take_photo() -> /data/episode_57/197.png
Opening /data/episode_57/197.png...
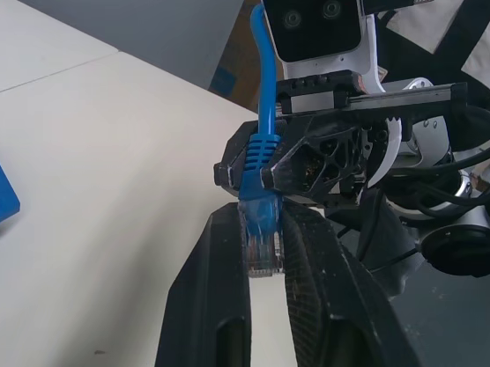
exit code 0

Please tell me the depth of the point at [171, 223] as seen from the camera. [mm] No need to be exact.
311 mm
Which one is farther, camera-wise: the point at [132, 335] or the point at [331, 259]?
The point at [132, 335]
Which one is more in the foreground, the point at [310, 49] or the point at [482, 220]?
The point at [310, 49]
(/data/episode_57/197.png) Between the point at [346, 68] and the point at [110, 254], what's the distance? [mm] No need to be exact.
202 mm
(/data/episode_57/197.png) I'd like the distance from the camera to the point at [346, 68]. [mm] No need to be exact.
156 mm
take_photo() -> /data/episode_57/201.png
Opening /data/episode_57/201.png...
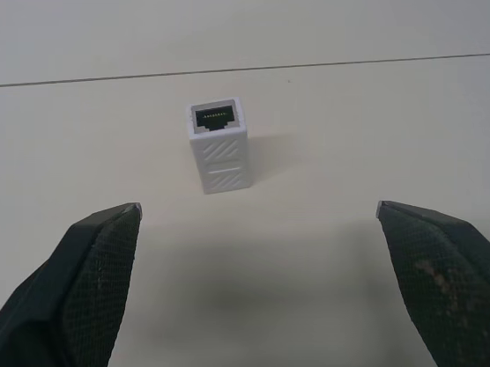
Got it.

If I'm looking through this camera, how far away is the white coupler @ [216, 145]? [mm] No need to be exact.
124 mm
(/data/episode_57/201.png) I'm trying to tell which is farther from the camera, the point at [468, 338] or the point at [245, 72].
The point at [245, 72]
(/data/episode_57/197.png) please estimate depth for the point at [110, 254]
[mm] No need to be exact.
252 mm
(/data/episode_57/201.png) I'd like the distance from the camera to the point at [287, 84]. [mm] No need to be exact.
184 mm
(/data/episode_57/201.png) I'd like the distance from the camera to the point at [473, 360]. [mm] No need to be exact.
63 mm
